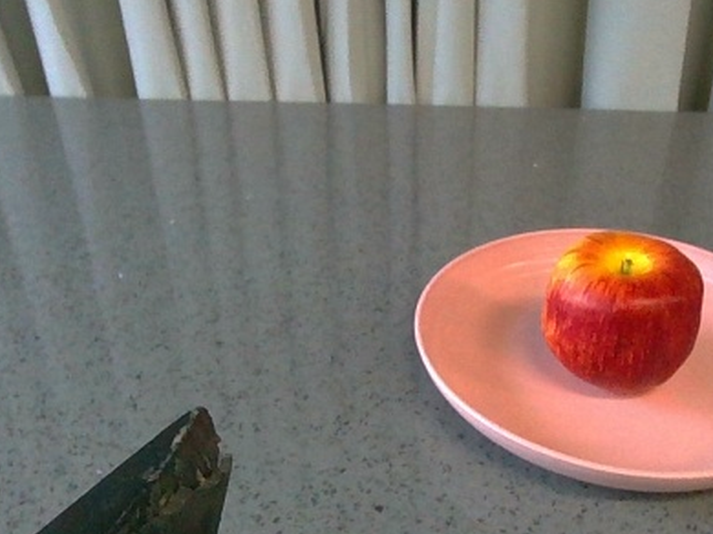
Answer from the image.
the apple at (x=624, y=291) camera range:
30.5 cm
the apple at (x=624, y=291) left/right from fingers:
right: 6.7 cm
